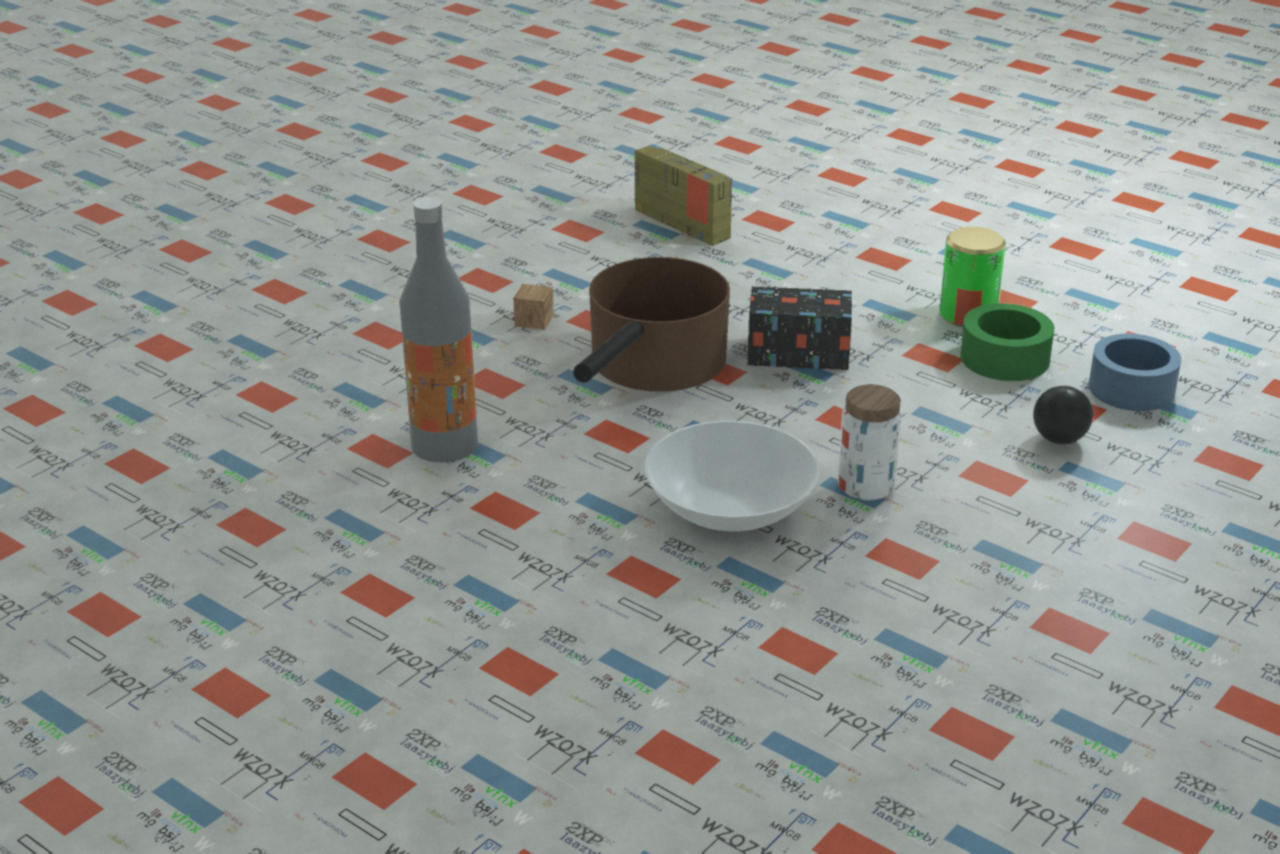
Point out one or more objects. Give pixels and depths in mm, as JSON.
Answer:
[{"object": "can", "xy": [971, 271], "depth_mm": 2240}, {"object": "pot", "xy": [656, 343], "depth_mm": 2118}]

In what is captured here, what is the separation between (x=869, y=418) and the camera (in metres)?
1.901

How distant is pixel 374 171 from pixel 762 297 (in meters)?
0.770

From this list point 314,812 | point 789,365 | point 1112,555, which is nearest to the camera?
point 314,812

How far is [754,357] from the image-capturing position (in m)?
2.200

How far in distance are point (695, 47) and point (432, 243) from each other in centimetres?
135.2

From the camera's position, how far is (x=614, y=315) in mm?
2119

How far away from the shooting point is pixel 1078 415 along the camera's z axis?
2.013m

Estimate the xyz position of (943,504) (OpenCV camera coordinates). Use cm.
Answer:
(32.8, 8.4, 195.3)

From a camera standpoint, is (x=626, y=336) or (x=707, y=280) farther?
(x=707, y=280)

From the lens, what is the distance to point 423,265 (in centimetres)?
192.0

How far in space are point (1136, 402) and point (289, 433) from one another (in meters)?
0.983

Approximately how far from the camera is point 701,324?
2.122m

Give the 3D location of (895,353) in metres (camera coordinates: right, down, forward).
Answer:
(0.315, -0.091, 2.231)

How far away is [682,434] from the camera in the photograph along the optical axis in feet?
6.519

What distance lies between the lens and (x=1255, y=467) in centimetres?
201.3

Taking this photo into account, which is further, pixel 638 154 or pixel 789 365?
pixel 638 154

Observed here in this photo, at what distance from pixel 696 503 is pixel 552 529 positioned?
15.9 cm
